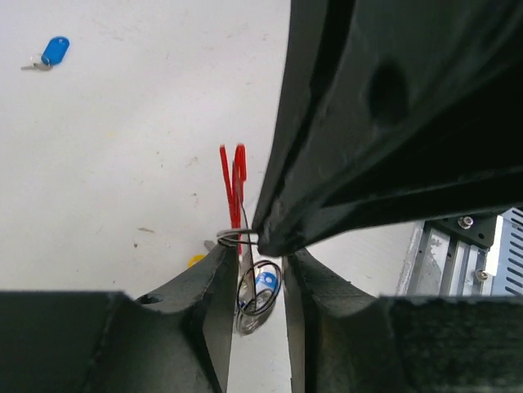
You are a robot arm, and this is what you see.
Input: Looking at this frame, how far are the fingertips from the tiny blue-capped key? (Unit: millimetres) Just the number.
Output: 383
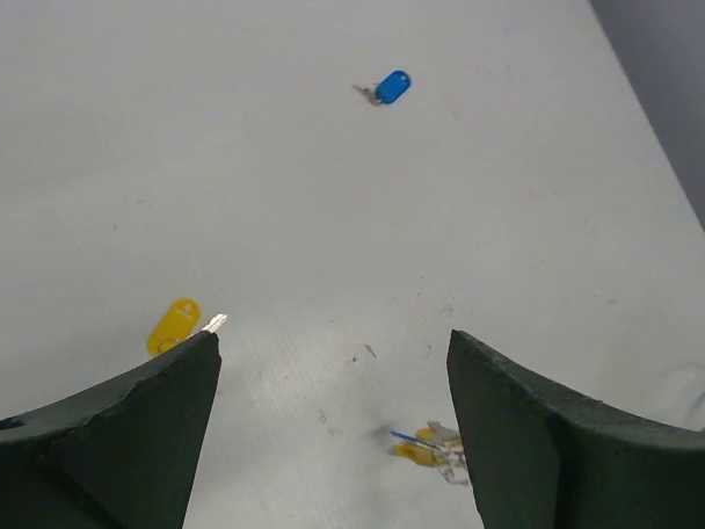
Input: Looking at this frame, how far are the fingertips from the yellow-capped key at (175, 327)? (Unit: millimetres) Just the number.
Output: 218
